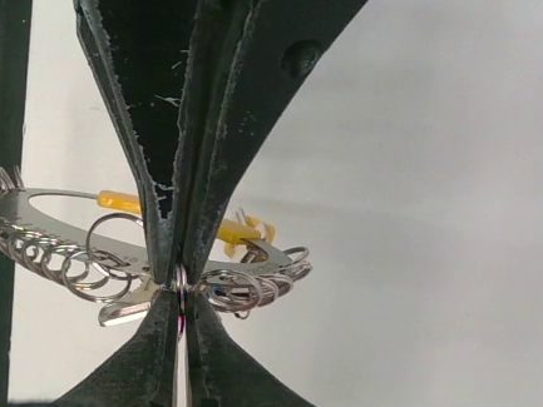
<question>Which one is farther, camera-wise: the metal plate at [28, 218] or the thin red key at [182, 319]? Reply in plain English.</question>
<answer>Comparing the thin red key at [182, 319] and the metal plate at [28, 218], the more distant object is the metal plate.</answer>
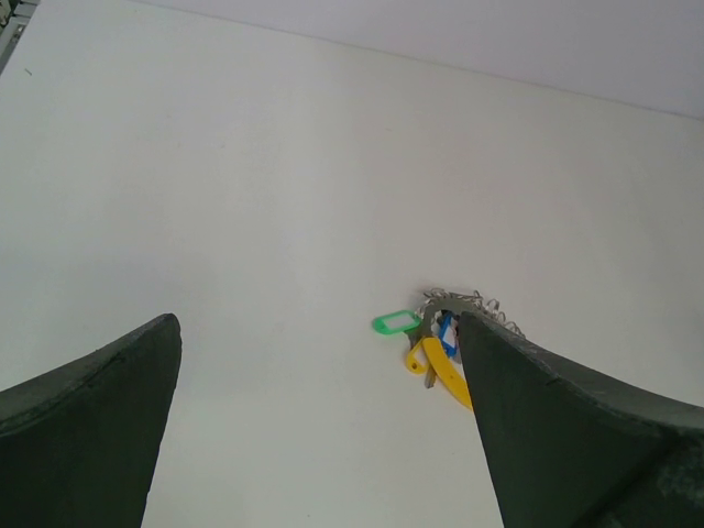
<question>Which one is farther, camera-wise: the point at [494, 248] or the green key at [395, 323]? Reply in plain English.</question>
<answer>Comparing the green key at [395, 323] and the point at [494, 248], the more distant object is the point at [494, 248].</answer>
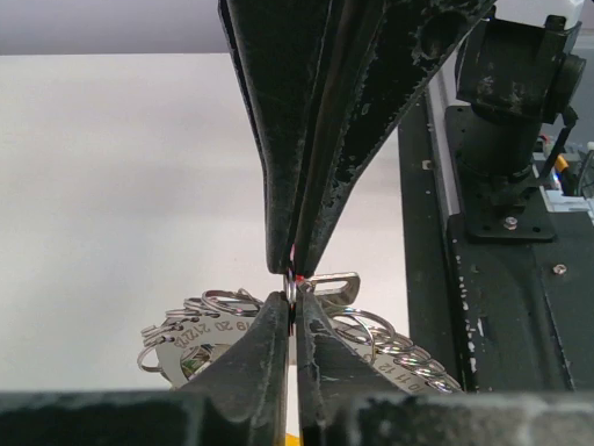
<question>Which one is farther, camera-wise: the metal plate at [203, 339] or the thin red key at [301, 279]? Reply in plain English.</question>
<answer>Comparing the thin red key at [301, 279] and the metal plate at [203, 339], the more distant object is the metal plate.</answer>
